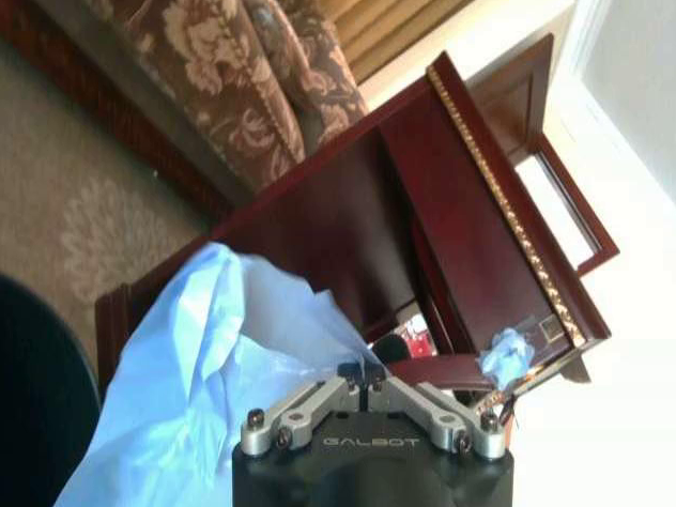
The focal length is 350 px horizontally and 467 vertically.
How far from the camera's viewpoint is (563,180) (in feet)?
9.889

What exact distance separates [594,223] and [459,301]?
2937 millimetres

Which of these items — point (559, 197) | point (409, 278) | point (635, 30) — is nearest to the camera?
point (409, 278)

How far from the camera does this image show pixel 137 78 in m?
0.826

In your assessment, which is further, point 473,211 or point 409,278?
point 409,278

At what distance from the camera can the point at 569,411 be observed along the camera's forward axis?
243.9cm

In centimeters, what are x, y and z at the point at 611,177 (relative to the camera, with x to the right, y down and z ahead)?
(226.8, -47.6, 284.3)

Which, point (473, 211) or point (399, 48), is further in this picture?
point (399, 48)

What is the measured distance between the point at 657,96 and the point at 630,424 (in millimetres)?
1635

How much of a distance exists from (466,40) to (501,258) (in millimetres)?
2650

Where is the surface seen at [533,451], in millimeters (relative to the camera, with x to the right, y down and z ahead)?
(1395, 1063, 2444)

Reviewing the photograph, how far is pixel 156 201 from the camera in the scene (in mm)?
1110

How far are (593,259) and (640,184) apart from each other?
54.9 centimetres

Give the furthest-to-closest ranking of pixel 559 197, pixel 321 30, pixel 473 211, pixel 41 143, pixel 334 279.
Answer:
pixel 559 197
pixel 321 30
pixel 334 279
pixel 41 143
pixel 473 211

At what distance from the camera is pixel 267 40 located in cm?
109.1

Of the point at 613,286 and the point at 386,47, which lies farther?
the point at 386,47

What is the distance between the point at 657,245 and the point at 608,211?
365mm

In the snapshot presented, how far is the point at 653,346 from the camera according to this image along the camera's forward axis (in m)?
2.380

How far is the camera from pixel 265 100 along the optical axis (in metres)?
0.963

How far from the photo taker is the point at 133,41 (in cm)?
68.2

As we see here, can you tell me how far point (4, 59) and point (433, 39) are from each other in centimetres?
281.9

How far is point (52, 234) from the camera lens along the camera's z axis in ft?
2.341

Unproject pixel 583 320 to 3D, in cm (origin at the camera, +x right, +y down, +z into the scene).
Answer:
(36.0, 7.4, 50.2)
